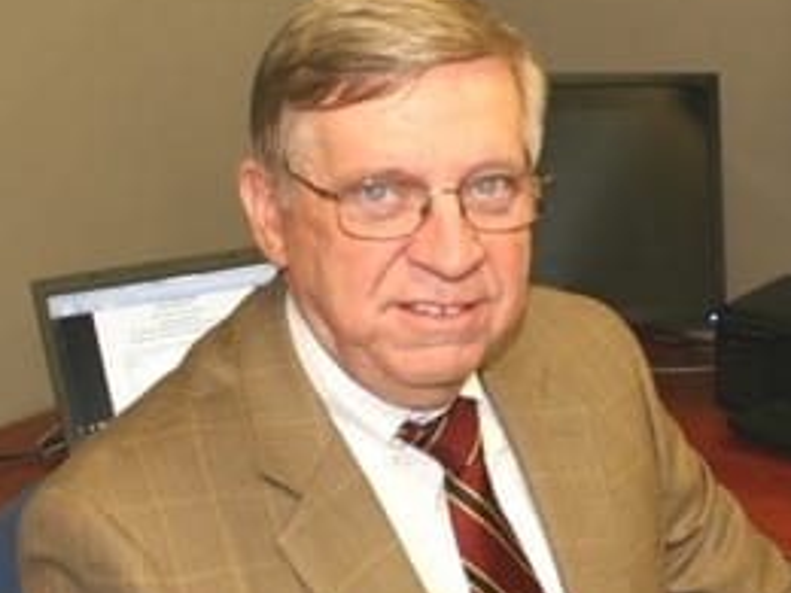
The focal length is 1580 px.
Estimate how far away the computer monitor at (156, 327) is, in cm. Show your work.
Edges: (37, 321), (273, 272)
Actual size ~ 29.7 cm
Apparent size = sqrt((273 - 37)**2 + (321 - 272)**2) = 241 px
Distance from the camera = focal length * actual size / apparent size = 1580 * 29.7 / 241 = 194.7 cm
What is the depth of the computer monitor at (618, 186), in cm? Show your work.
Edges: (644, 72), (644, 331)
Actual size ~ 37.3 cm
Apparent size = 331 - 72 = 259 px
Distance from the camera = focal length * actual size / apparent size = 1580 * 37.3 / 259 = 227.5 cm
